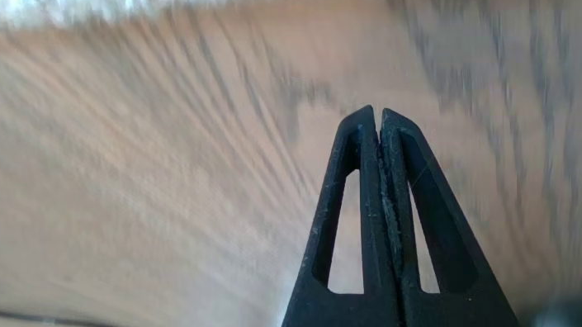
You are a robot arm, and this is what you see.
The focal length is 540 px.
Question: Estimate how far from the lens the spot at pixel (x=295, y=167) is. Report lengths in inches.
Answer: 9.3 inches

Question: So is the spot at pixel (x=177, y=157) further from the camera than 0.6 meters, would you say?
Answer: no

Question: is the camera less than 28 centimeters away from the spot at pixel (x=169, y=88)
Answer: yes

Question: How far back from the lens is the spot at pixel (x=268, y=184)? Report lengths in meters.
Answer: 0.255 meters

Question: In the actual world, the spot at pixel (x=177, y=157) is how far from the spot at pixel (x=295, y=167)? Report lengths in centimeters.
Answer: 5.2 centimeters

